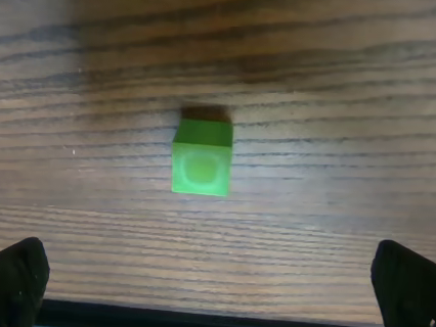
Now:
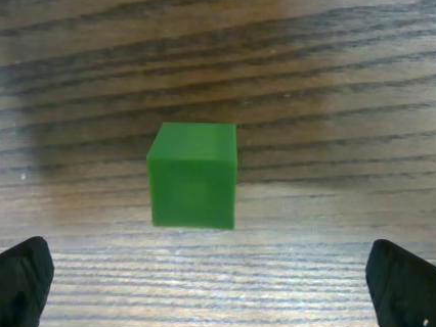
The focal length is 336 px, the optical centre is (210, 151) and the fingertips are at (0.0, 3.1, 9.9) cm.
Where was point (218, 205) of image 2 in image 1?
[217, 180]
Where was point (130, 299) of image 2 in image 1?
[144, 251]
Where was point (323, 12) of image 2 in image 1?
[296, 51]
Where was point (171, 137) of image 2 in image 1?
[187, 130]
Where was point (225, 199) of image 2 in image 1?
[222, 176]
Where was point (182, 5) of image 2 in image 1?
[201, 40]
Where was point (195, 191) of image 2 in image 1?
[203, 169]
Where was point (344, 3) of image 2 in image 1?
[311, 46]
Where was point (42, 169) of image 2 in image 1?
[88, 147]
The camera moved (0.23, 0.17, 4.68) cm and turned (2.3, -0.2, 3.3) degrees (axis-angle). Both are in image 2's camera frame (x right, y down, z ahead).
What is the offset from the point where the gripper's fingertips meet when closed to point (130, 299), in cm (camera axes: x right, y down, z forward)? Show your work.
Match in image 1: (144, 251)
Lens distortion: small
With the camera's turn undone = (144, 251) rotated by (-2.3, 0.2, -3.3) degrees = (151, 269)
Disparity in y = 269 - 299 = -30 px
Pixels from centre = 269 - 151 = 118 px
Depth = (focal length * move down - pixels from centre * move ahead) / disparity = (336 * 0.17 - 118 * 4.68) / (-30) = (57.12 - 552.24) / (-30) = -495.12 / (-30) = 16.5 cm
Right of the camera = (x - centre x) * depth / focal length = (130 - 210) * 16.5 / 336 = -3.9 cm
Down from the camera = (y - centre y) * depth / focal length = (299 - 151) * 16.5 / 336 = 7.3 cm
Offset = (right, down, depth) - fingertips = (-3.9, 7.3, 16.5) - (0.0, 3.1, 9.9) = (-3.9, 4.2, 6.6) cm
Would closing now pinch that exact spot? no
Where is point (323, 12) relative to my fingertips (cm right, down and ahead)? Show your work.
Match in image 1: (296, 51)
Lens distortion: small
With the camera's turn undone = (296, 51) rotated by (-2.3, 0.2, -3.3) degrees = (291, 61)
Disparity in y = 61 - 12 = 49 px
Pixels from centre = 61 - 151 = -90 px
Depth = (focal length * move down - pixels from centre * move ahead) / disparity = (336 * 0.17 - (-90) * 4.68) / 49 = (57.12 - (-421.2)) / 49 = 478.32 / 49 = 9.8 cm
Right of the camera = (x - centre x) * depth / focal length = (323 - 210) * 9.8 / 336 = 3.3 cm
Down from the camera = (y - centre y) * depth / focal length = (12 - 151) * 9.8 / 336 = -4.1 cm
Offset = (right, down, depth) - fingertips = (3.3, -4.1, 9.8) - (0.0, 3.1, 9.9) = (3.3, -7.2, -0.1) cm
Would closing now pinch that exact spot? no
